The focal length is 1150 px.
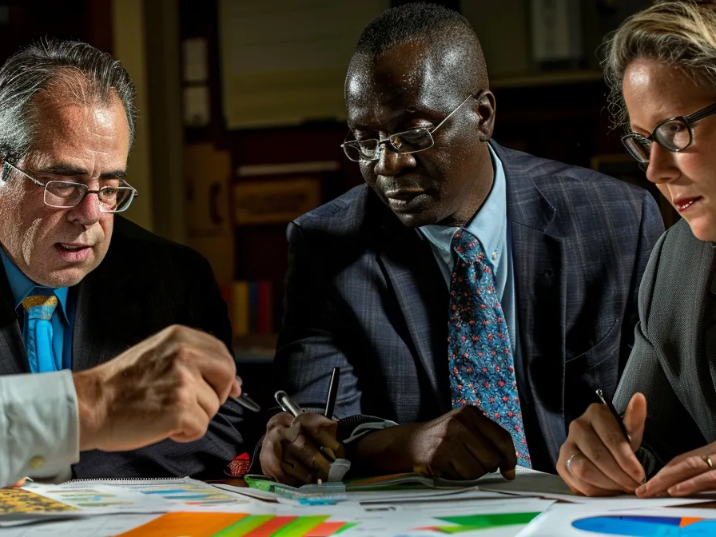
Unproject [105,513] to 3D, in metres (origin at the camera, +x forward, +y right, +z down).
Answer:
(1.40, -0.31, 0.30)

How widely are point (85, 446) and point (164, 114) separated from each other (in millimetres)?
3783

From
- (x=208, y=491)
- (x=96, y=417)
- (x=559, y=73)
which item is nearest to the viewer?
(x=96, y=417)

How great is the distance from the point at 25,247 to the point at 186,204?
300 cm

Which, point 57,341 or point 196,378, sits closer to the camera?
point 196,378

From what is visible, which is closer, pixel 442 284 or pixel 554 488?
pixel 554 488

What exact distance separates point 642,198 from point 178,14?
3.14 metres

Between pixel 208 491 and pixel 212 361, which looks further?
pixel 208 491

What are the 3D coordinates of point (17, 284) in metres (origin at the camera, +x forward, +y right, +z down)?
(2.16, -0.65, 0.03)

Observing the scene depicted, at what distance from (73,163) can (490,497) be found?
1.00m

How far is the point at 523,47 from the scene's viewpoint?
172 inches

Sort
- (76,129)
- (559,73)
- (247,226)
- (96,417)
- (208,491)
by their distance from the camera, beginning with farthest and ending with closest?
(247,226)
(559,73)
(76,129)
(208,491)
(96,417)

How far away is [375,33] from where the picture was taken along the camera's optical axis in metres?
2.32

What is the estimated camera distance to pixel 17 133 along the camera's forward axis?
2.12 m

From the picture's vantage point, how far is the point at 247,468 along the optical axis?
6.71ft

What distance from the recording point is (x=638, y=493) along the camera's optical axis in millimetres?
1545

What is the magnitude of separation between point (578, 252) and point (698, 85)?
616mm

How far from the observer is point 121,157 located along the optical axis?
2129 millimetres

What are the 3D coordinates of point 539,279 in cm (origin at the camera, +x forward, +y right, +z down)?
(222, 34, 2)

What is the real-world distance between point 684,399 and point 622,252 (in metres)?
0.46

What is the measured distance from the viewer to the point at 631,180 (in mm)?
4043

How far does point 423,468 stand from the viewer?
5.78ft

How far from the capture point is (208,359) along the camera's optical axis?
4.48 ft
